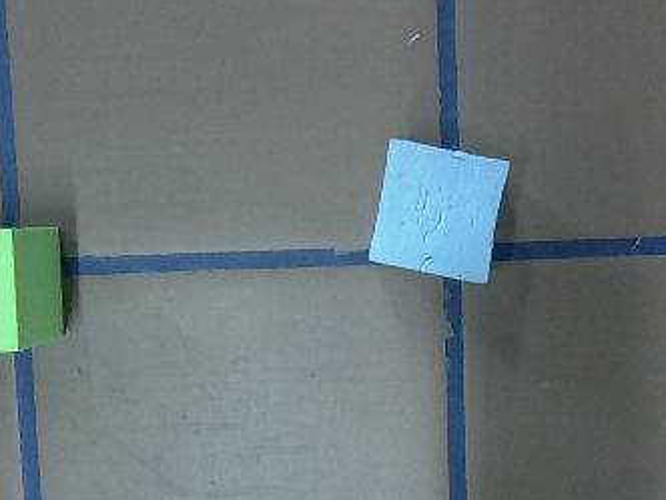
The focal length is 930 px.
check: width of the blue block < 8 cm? yes
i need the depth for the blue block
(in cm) 45.9 cm
